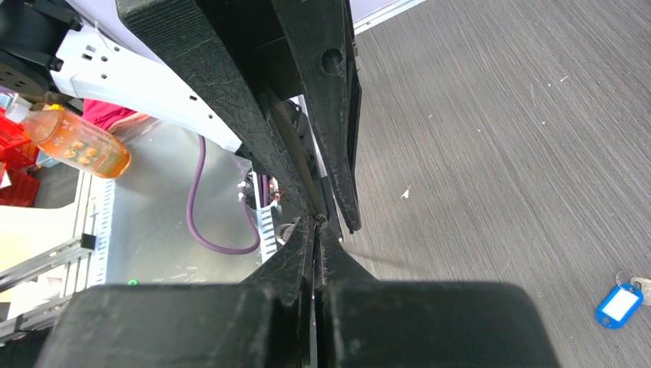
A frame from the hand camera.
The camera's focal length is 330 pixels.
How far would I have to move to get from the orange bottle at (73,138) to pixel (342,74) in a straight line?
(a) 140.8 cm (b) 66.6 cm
(b)
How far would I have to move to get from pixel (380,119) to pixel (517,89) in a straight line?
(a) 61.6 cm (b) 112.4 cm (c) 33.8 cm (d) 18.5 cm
(d)
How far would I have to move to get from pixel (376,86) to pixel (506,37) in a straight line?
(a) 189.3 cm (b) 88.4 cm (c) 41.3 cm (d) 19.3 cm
(d)
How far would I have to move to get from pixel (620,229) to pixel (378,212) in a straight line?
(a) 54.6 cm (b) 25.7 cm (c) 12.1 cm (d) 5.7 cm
(b)
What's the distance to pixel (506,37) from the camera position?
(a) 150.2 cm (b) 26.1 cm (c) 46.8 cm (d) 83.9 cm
(c)
